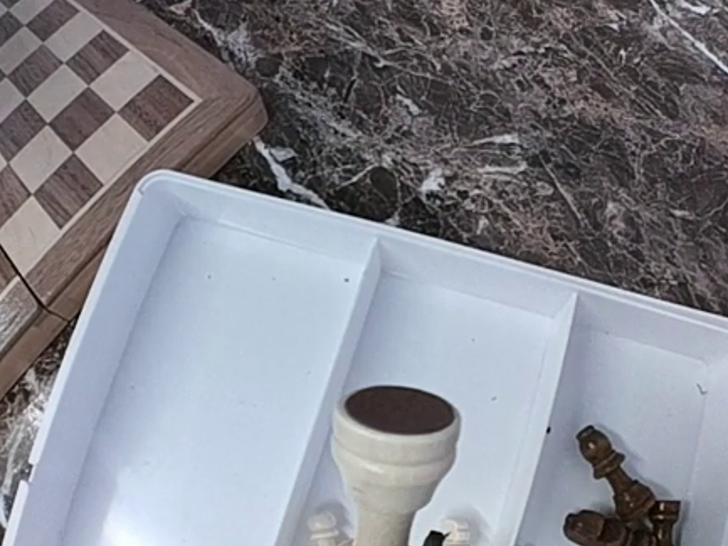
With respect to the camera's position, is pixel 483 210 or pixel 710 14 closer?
pixel 483 210

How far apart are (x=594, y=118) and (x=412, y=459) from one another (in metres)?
0.255

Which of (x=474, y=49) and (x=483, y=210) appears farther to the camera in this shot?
(x=474, y=49)

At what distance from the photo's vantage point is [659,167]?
0.865 ft

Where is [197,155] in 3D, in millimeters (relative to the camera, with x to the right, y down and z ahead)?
(-77, -55, 257)

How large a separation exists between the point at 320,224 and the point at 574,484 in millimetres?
147

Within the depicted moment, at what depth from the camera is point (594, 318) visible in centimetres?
22.4

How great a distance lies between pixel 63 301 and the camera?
24.2cm

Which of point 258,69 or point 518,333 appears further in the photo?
point 258,69

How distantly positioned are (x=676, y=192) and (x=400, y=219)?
0.141 m

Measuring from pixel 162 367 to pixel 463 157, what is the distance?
170mm

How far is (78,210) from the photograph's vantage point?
0.248m

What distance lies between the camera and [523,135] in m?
0.274

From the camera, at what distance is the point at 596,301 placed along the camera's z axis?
20.8 centimetres

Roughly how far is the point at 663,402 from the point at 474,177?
0.135 m

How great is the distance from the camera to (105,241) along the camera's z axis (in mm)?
242

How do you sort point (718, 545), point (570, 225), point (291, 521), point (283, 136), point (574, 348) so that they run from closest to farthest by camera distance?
point (718, 545) < point (291, 521) < point (574, 348) < point (570, 225) < point (283, 136)

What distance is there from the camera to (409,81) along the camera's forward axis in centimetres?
28.8

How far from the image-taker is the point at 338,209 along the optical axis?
0.873ft

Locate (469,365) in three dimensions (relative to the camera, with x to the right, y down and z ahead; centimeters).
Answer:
(4.4, 3.8, 23.4)

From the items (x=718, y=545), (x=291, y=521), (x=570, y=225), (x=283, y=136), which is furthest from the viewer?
(x=283, y=136)

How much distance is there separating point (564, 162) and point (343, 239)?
119mm

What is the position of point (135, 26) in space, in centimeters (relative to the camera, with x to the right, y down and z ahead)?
(-12.9, -13.9, 28.8)
